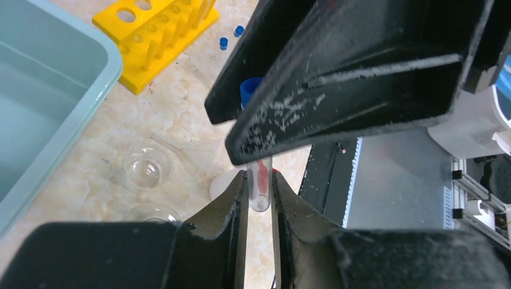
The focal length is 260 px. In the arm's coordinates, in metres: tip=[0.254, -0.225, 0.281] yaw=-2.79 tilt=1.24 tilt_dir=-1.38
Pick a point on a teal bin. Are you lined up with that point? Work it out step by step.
Teal bin: pixel (61, 60)
Where the gripper would land, going straight down: (259, 178)
Gap right in the picture ≈ -0.162 m
Gap up in the picture ≈ 0.153 m
Picture right, in the arm's axes = (cos(yaw), sin(yaw)) = (cos(-2.79), sin(-2.79)) = (-0.939, -0.344)
Picture up, in the arm's axes = (-sin(yaw), cos(yaw)) = (0.344, -0.939)
Move = gap right × picture right + gap up × picture up = -0.162 × (-0.939, -0.344) + 0.153 × (0.344, -0.939) = (0.205, -0.088) m
New position = tip + move = (0.254, -0.225) + (0.205, -0.088) = (0.459, -0.313) m
Length of the move = √(0.205² + (-0.088)²) = 0.223 m
Lined up (within 0.02 m)? 0.223 ≥ 0.02, so no
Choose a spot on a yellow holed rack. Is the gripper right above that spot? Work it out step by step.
Yellow holed rack: pixel (169, 19)
Where the gripper would land, going straight down: (259, 178)
Gap right in the picture ≈ -0.056 m
Gap up in the picture ≈ 0.311 m
Picture right, in the arm's axes = (cos(yaw), sin(yaw)) = (cos(-2.79), sin(-2.79)) = (-0.939, -0.344)
Picture up, in the arm's axes = (-sin(yaw), cos(yaw)) = (0.344, -0.939)
Move = gap right × picture right + gap up × picture up = -0.056 × (-0.939, -0.344) + 0.311 × (0.344, -0.939) = (0.160, -0.273) m
New position = tip + move = (0.254, -0.225) + (0.160, -0.273) = (0.414, -0.498) m
Length of the move = √(0.160² + (-0.273)²) = 0.316 m
Lined up (within 0.02 m)? 0.316 ≥ 0.02, so no
